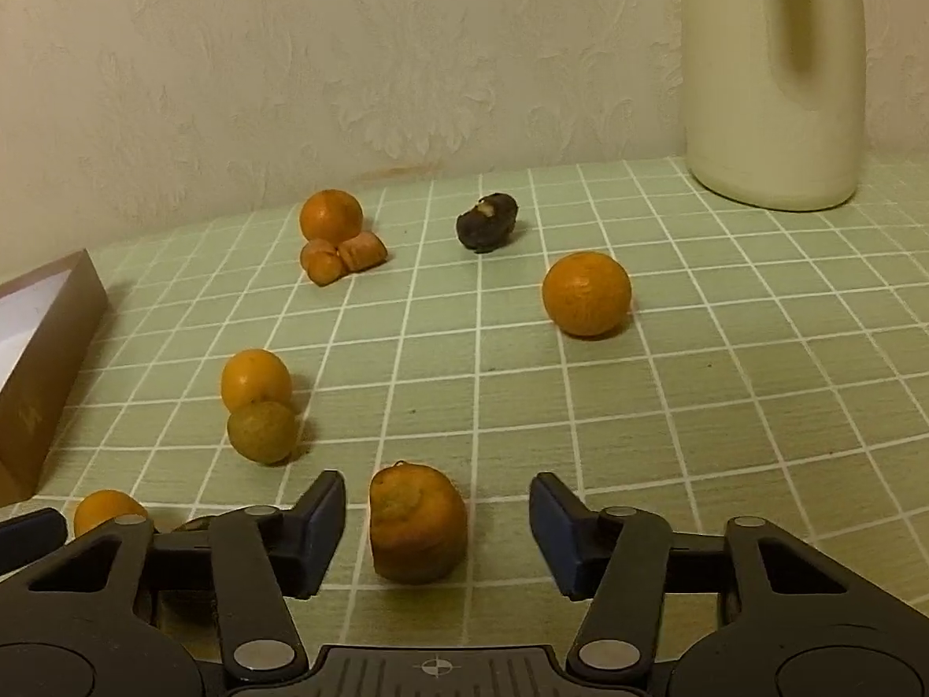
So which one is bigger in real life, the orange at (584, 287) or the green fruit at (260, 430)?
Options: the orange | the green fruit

the orange

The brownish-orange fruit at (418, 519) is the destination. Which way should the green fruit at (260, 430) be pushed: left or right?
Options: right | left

right

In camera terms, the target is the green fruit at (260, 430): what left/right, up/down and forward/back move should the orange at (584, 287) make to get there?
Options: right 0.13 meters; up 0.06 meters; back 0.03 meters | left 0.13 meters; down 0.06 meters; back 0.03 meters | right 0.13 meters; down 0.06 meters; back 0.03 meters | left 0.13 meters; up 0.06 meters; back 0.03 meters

left 0.13 meters; down 0.06 meters; back 0.03 meters

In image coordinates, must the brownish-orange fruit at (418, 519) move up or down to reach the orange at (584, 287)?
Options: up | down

up

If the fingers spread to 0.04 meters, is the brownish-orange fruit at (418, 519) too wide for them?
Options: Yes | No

No

